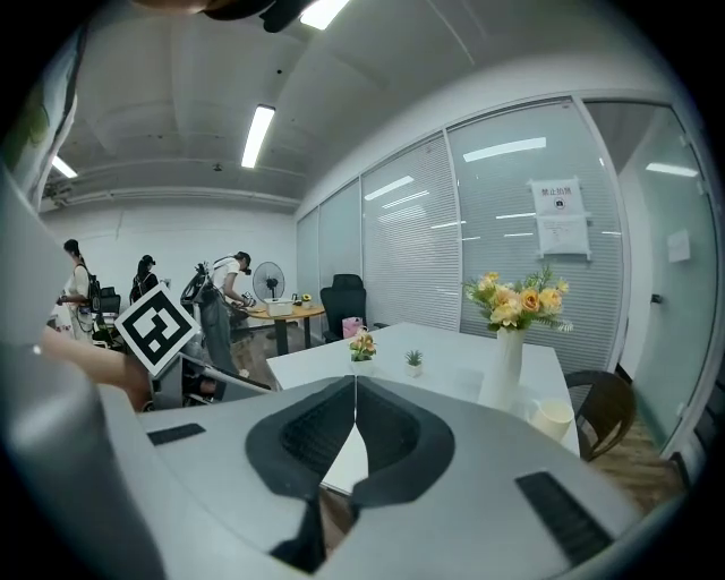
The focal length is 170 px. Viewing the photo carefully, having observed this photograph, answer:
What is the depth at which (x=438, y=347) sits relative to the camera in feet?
2.55

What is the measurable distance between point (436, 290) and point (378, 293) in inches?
24.74

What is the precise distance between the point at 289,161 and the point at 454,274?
3.58 m

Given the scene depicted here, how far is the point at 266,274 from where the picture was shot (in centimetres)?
294.6

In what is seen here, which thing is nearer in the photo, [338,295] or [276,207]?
[338,295]

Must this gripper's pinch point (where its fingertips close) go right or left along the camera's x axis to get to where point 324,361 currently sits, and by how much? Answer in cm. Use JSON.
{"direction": "left", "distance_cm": 13.7}

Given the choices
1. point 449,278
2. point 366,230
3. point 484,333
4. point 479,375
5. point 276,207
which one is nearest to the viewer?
point 479,375

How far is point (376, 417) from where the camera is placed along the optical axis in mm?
83

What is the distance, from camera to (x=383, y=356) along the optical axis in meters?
0.72

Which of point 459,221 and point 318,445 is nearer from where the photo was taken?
point 318,445

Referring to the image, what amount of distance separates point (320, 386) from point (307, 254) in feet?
10.32

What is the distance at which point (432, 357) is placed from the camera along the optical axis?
680 millimetres

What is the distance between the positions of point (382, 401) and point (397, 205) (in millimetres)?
1683

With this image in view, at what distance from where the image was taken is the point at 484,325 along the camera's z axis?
1008 millimetres

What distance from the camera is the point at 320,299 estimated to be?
2712mm

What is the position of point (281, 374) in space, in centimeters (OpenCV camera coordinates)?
(-28.3, 29.7, 55.6)

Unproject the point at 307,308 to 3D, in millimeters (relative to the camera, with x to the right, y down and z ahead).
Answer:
(-592, 181, 1896)

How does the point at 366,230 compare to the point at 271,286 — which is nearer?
the point at 366,230

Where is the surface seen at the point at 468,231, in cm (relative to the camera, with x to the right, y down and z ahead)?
(76.6, -43.1, 104.4)

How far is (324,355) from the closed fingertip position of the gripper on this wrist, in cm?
68.6

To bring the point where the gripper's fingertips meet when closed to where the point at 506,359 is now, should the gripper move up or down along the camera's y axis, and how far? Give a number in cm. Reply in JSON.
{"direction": "down", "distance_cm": 9.7}

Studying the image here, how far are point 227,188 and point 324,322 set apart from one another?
3.15 m

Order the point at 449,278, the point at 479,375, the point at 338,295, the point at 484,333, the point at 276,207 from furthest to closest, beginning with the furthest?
the point at 276,207, the point at 338,295, the point at 449,278, the point at 484,333, the point at 479,375

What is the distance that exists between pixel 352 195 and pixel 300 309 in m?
1.51

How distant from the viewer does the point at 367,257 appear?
183.4 centimetres

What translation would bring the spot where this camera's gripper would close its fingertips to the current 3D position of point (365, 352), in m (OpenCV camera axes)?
(0.027, 0.147, 0.443)

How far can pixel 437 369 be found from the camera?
0.58 metres
